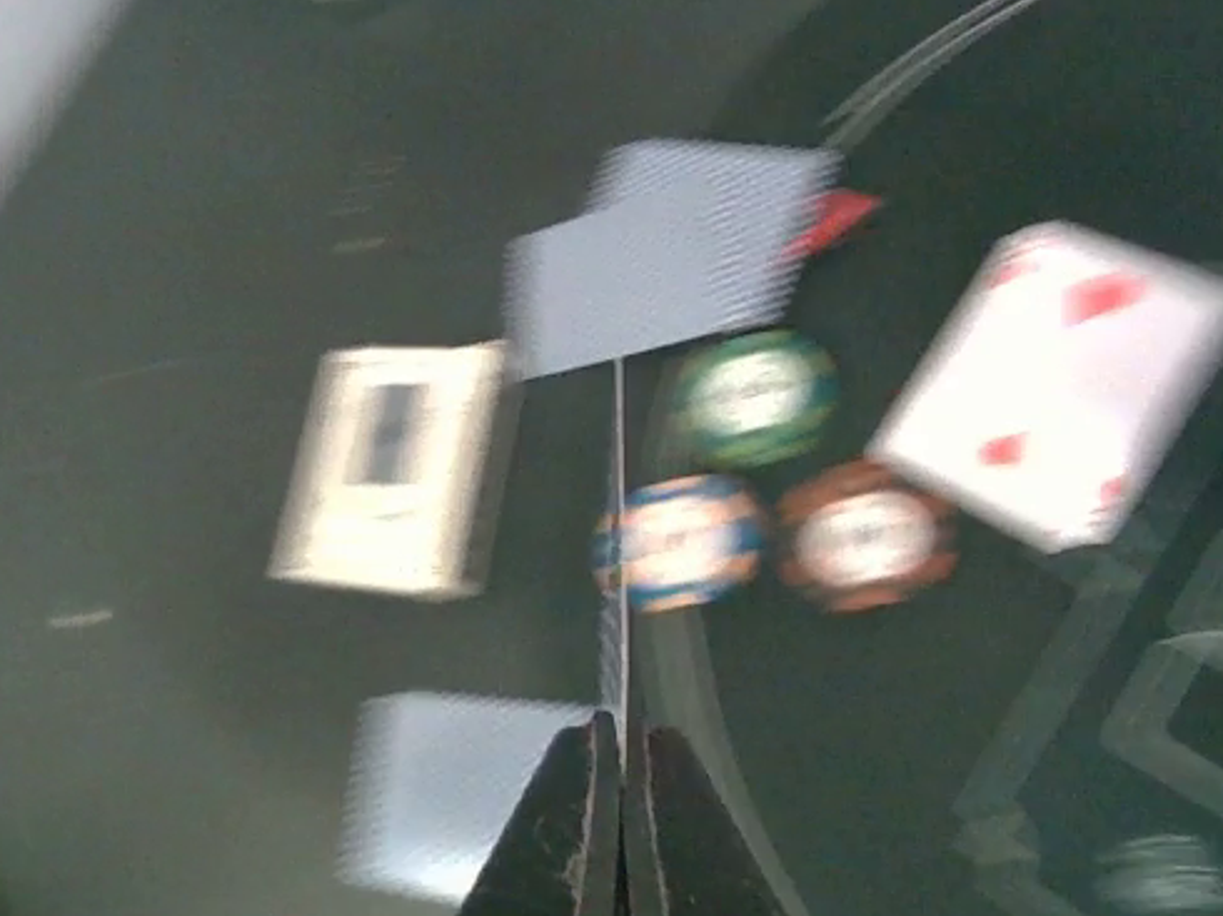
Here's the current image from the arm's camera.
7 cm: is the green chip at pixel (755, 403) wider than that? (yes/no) no
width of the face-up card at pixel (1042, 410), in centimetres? Around 7.0 cm, I'd say.
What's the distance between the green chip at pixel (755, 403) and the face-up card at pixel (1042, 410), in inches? Just about 3.3 in.
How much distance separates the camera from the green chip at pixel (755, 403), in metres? 0.308 m.
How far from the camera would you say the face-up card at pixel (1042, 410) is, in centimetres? The face-up card at pixel (1042, 410) sits about 28.5 cm away.
